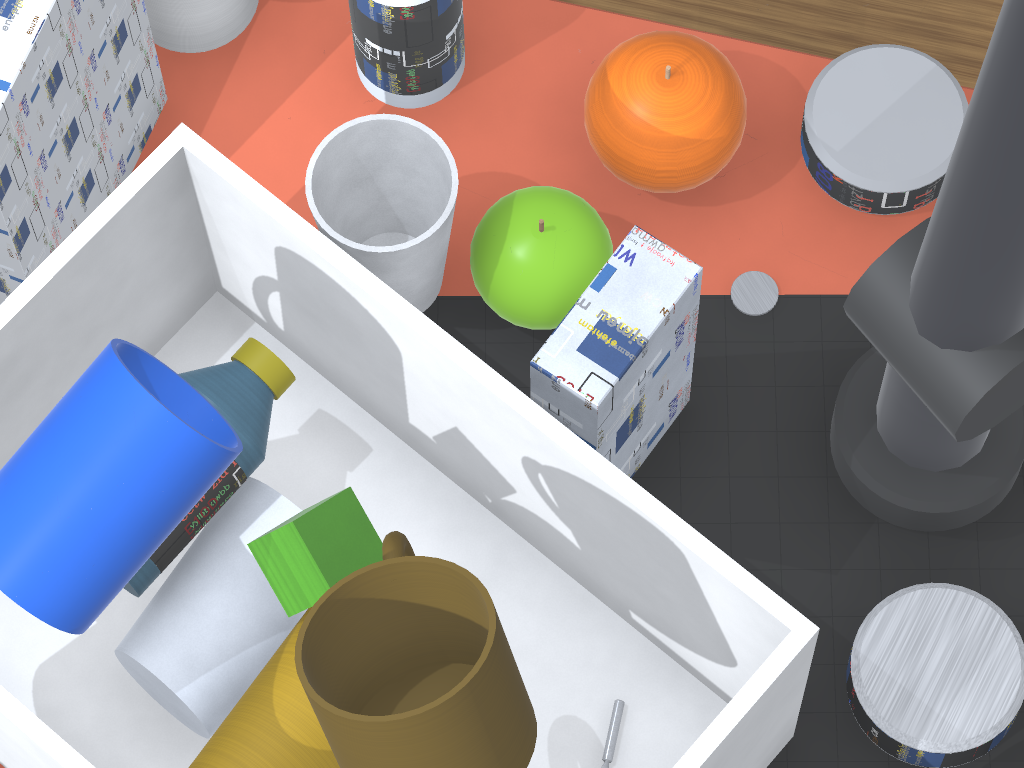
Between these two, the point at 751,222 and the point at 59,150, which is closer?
the point at 59,150

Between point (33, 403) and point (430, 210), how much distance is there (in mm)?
224

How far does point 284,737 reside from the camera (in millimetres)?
1460

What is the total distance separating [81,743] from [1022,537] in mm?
473

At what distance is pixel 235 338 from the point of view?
166.4cm

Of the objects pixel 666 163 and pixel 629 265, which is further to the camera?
pixel 666 163

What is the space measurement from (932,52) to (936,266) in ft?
2.222

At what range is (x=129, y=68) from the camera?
1637 mm

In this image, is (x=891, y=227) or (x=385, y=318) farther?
(x=891, y=227)

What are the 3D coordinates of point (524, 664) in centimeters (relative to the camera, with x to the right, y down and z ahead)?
(0.6, 13.7, 159.7)

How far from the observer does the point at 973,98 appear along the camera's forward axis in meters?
1.318

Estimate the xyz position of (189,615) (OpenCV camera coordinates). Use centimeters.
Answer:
(-15.1, 10.8, 152.8)

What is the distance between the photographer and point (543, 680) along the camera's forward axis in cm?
159.4

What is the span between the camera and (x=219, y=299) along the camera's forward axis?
1673 millimetres

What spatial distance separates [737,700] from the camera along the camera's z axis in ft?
4.646

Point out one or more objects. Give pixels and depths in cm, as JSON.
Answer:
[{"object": "box", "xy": [624, 352], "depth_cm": 148.3}, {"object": "mug", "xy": [408, 662], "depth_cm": 146.7}]

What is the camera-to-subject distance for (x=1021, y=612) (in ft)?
5.274

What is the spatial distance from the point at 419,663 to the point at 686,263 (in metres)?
0.220
